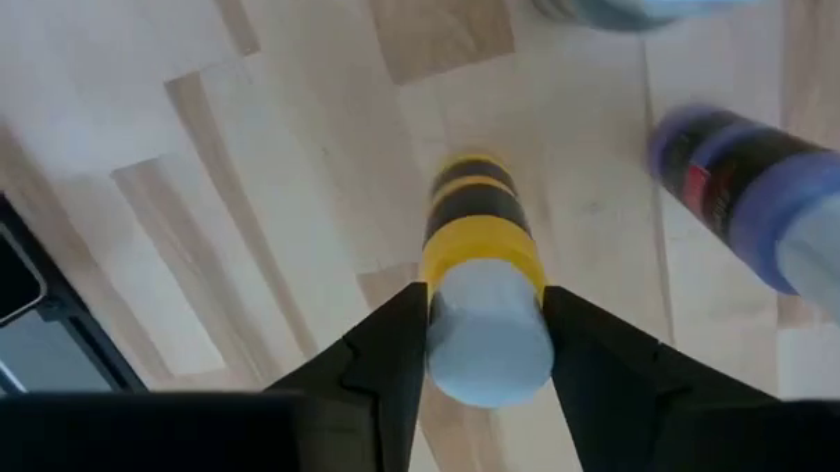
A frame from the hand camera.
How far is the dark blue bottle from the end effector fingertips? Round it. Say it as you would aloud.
Seven centimetres
